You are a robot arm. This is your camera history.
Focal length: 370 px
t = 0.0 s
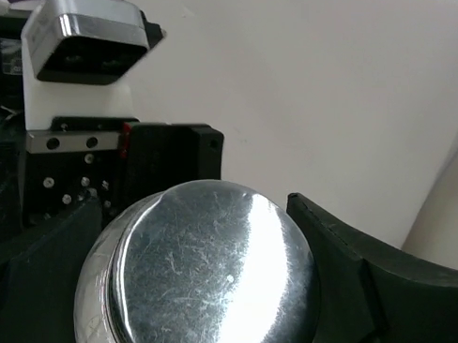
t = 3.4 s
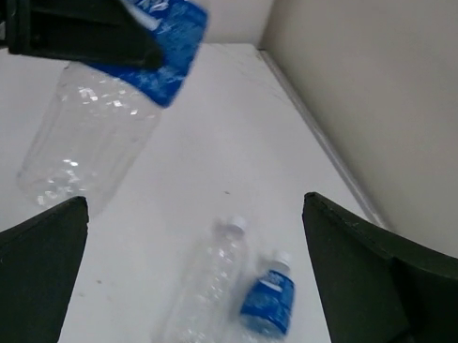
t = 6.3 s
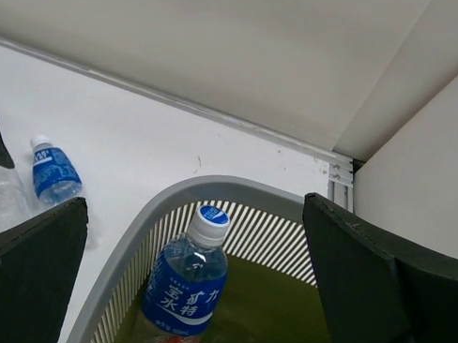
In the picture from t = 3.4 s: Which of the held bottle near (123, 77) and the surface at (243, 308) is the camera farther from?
the surface at (243, 308)
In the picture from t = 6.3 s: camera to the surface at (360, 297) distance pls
10 centimetres
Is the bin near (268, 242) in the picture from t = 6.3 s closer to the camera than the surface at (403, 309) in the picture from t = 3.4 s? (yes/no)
no
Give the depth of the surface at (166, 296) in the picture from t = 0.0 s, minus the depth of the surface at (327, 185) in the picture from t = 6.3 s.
-66 centimetres
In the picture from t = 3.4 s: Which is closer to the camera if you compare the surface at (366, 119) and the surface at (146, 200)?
the surface at (146, 200)
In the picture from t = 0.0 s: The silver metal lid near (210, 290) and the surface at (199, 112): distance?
66 centimetres
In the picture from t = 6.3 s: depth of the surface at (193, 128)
76 centimetres
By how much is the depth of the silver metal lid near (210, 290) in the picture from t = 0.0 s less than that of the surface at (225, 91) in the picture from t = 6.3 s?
70 centimetres
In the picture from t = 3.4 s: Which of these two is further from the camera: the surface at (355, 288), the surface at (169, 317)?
the surface at (169, 317)
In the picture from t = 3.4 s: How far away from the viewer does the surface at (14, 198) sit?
53 centimetres
